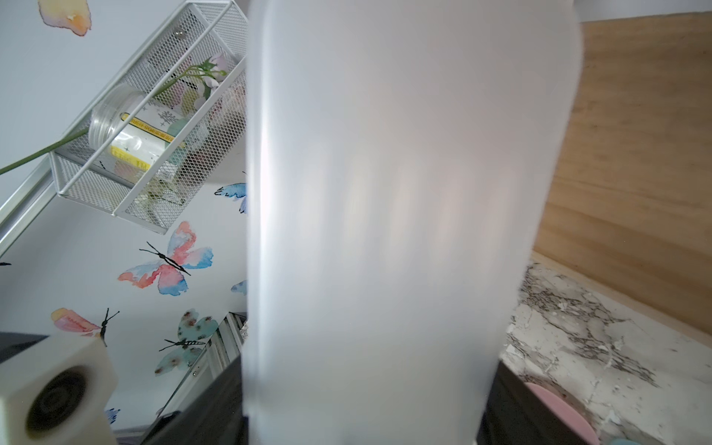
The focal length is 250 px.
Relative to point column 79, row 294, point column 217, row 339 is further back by 16.5 centimeters.
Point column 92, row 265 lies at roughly 43.1 centimeters from the camera.
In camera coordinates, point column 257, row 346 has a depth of 6.6 centimeters.
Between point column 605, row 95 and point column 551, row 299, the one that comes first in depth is point column 605, row 95.
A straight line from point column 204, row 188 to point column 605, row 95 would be 59.0 centimeters long.
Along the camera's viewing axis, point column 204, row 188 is 50.6 centimeters out.
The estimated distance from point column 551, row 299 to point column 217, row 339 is 66.8 centimeters.
